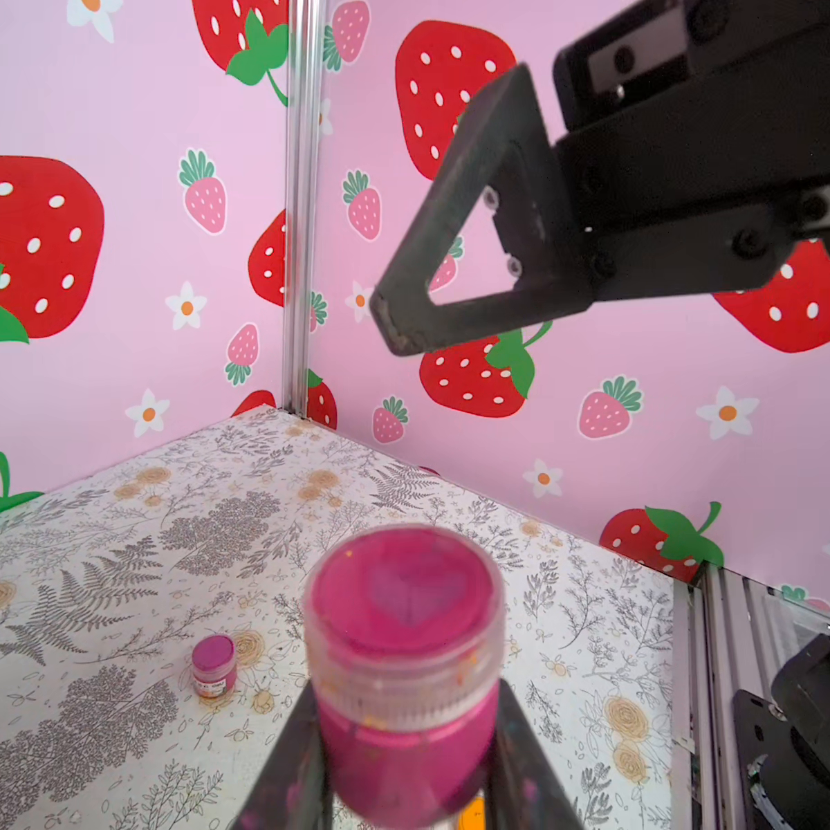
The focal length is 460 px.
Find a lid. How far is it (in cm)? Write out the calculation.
Location: (371, 655)
Edges: (305, 628), (503, 628)
Span in pixels = 503 - 305 = 198 px
True span: about 2.9 cm
Distance = focal length * true span / span in pixels = 460 * 2.9 / 198 = 6.7 cm
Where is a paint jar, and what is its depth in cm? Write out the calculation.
Location: (389, 759)
Edges: (312, 682), (498, 673)
Span in pixels = sqrt((498 - 312)^2 + (682 - 673)^2) = 186 px
True span: about 2.8 cm
Distance = focal length * true span / span in pixels = 460 * 2.8 / 186 = 6.9 cm
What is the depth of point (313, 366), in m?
0.831
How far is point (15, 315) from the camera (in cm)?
46.9
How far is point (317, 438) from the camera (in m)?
0.745
